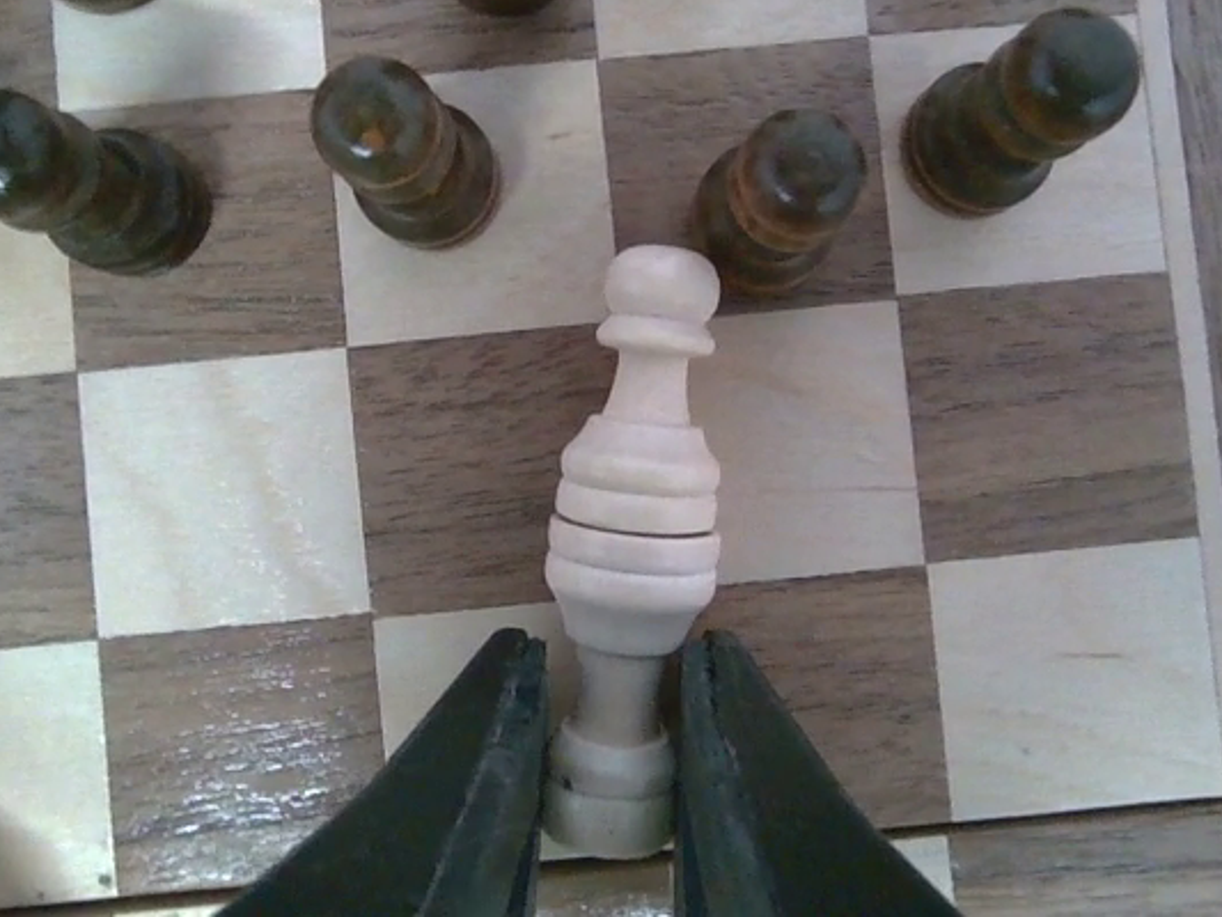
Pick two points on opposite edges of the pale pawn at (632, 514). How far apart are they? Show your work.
Real size ≈ 5.8 cm
Edge pixels: (630, 858), (635, 248)
Size in pixels = √((635 - 630)² + (858 - 248)²) = 610 px
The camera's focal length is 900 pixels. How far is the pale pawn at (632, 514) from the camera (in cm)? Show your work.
Depth = focal length × real size / size in pixels = 900 × 5.8 / 610 = 8.6 cm
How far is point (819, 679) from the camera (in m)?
0.098
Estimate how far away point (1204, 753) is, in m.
0.098
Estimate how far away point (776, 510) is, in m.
0.099
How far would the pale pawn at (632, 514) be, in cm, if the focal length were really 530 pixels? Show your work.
Depth = focal length × real size / size in pixels = 530 × 5.8 / 610 = 5.0 cm
